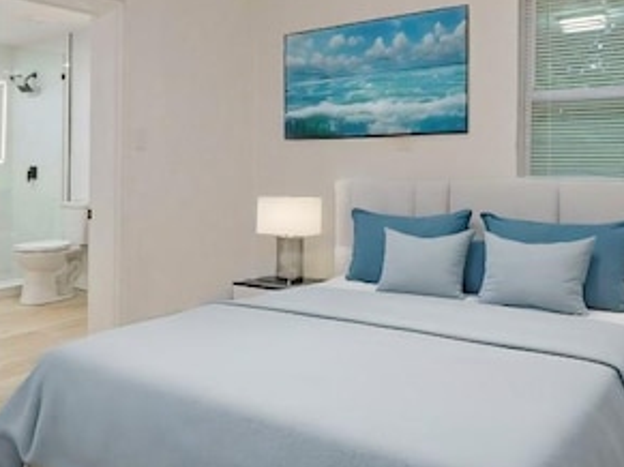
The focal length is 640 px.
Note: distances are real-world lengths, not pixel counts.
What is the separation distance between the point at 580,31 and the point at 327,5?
1454 mm

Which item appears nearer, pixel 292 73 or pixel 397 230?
pixel 397 230

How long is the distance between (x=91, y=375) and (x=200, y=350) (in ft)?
1.20

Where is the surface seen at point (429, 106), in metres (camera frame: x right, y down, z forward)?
(0.64, -0.75, 3.85)

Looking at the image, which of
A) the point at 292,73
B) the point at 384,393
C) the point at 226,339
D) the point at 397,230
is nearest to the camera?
the point at 384,393

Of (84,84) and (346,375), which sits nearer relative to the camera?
(346,375)

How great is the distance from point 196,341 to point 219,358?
0.21 metres

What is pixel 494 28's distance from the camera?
365cm

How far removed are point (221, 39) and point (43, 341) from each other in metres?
2.40

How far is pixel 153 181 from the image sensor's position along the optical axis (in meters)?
3.77

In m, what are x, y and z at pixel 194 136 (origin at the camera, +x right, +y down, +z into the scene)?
(-0.78, -0.64, 4.05)

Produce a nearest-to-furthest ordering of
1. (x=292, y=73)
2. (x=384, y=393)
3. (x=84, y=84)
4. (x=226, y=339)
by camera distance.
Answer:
(x=384, y=393)
(x=226, y=339)
(x=292, y=73)
(x=84, y=84)

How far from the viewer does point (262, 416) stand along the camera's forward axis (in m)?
1.67

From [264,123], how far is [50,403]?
2842mm

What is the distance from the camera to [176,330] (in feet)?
7.74

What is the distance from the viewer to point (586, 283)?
10.0 feet

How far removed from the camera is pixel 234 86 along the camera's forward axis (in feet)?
14.4

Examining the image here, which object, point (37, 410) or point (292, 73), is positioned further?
point (292, 73)

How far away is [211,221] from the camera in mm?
4255

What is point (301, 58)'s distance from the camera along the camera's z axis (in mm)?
4257

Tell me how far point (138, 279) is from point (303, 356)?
1881 mm

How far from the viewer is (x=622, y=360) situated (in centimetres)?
228

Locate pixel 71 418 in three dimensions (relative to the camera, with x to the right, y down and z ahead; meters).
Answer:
(-0.77, 0.59, 1.98)
